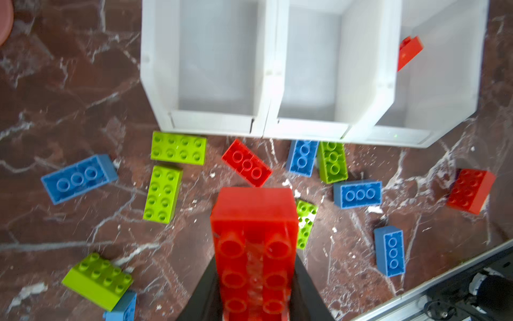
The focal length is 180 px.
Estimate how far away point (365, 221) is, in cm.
28.8
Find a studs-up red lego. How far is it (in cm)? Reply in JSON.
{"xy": [253, 217], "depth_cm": 6.5}
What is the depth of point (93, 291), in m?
0.211
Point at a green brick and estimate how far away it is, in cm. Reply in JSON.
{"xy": [95, 279], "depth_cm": 21.3}
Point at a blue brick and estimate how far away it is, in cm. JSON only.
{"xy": [86, 175], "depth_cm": 21.0}
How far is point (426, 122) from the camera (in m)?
0.251
